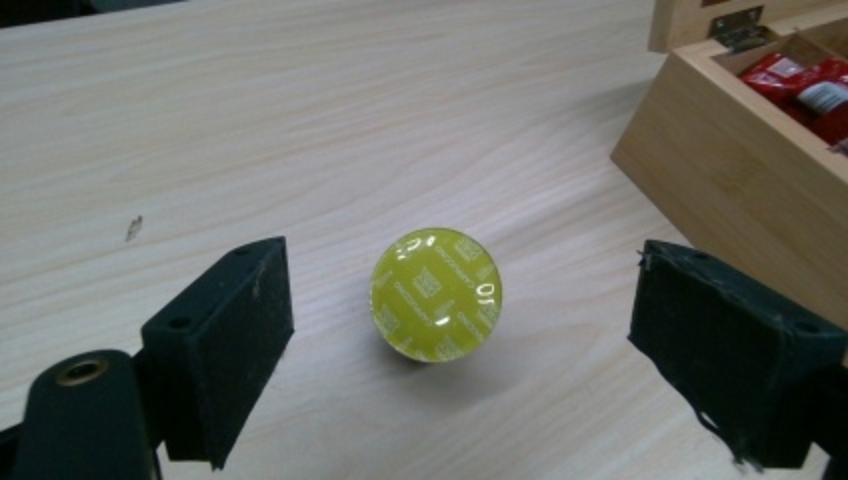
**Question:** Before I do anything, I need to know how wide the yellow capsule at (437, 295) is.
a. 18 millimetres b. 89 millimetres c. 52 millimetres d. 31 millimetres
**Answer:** c.

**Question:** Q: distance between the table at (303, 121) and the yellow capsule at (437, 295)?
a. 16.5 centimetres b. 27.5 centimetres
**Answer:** a.

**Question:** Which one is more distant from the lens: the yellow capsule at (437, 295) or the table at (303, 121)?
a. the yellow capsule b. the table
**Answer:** b.

